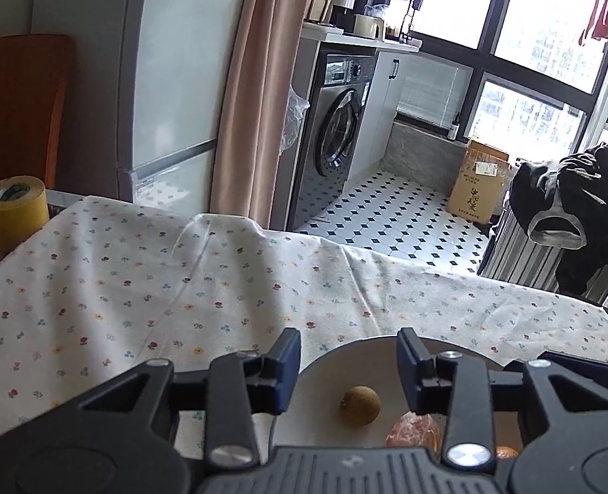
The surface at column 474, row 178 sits 225 centimeters from the camera.
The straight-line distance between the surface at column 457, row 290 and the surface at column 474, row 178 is 207 centimeters.
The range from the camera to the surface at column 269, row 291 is 36 centimeters.
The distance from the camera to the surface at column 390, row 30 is 224 centimeters.
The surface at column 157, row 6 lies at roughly 71 centimeters from the camera.
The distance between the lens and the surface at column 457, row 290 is 43 centimeters.
